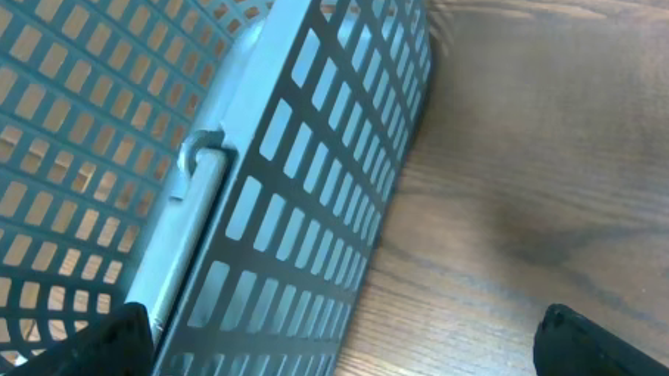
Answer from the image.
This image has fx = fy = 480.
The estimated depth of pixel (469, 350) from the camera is 37.1 cm.
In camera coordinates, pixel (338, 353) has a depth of 40.0 cm.
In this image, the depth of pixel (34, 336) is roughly 38.9 cm.
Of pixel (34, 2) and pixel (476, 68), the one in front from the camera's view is pixel (34, 2).
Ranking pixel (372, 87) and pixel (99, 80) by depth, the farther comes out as pixel (99, 80).
